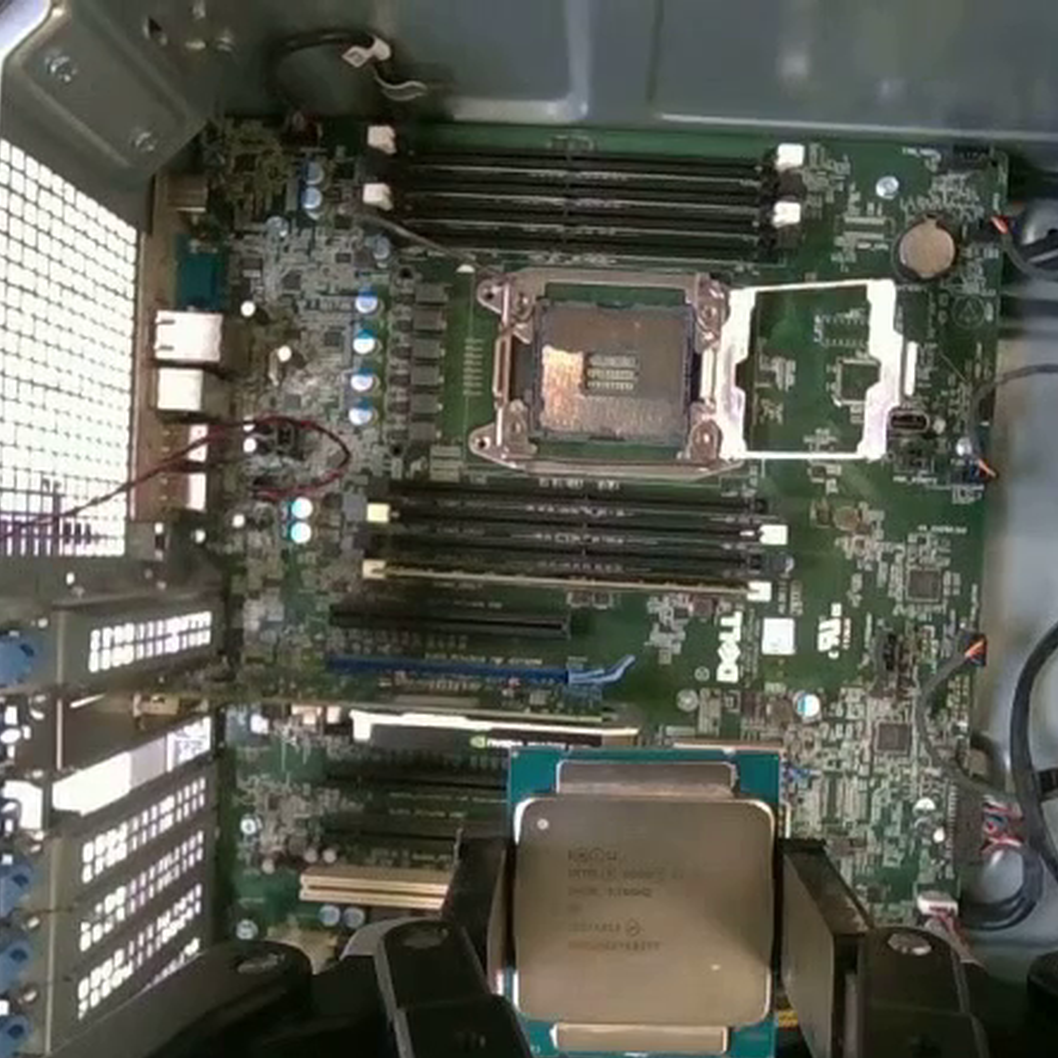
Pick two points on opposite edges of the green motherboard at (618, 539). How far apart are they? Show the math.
Actual span: about 28.7 cm
Edge pixels: (226, 535), (981, 544)
Apparent span = sqrt((981 - 226)^2 + (544 - 535)^2) = 755 px
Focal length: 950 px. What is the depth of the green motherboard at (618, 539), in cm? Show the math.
Distance = focal length * actual span / apparent span = 950 * 28.7 / 755 = 36.1 cm
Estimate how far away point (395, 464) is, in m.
0.357
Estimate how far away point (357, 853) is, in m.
0.361
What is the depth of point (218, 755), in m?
0.364
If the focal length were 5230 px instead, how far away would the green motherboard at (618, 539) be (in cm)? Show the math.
Distance = focal length * actual span / apparent span = 5230 * 28.7 / 755 = 198.8 cm
